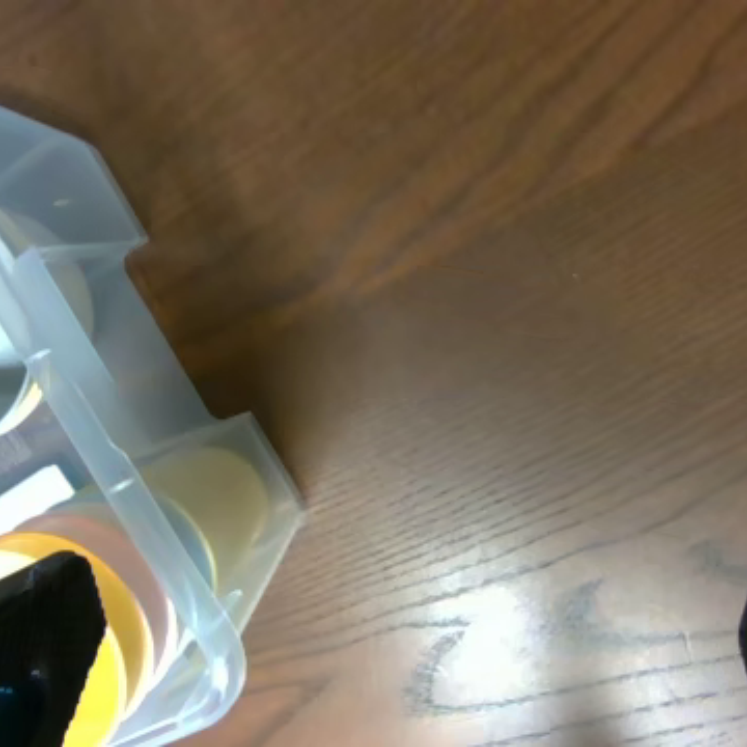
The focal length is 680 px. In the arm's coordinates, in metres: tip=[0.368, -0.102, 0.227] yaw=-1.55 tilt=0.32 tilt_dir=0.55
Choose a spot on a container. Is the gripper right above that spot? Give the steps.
Container: pixel (23, 183)
Spot straight below the gripper: (494, 367)
Gap right in the image ≈ -0.213 m
Gap up in the image ≈ 0.085 m
Image right, in the arm's axes = (cos(yaw), sin(yaw)) = (cos(-1.55), sin(-1.55)) = (0.021, -1.000)
Image up, in the arm's axes = (-sin(yaw), cos(yaw)) = (1.000, 0.021)
Move = gap right × image right + gap up × image up = -0.213 × (0.021, -1.000) + 0.085 × (1.000, 0.021) = (0.081, 0.215) m
Goal = tip + move = (0.368, -0.102) + (0.081, 0.215) = (0.449, 0.113) m
Length of the move = √(0.081² + 0.215²) = 0.230 m
Lined up (within 0.02 m)? 0.230 ≥ 0.02, so no
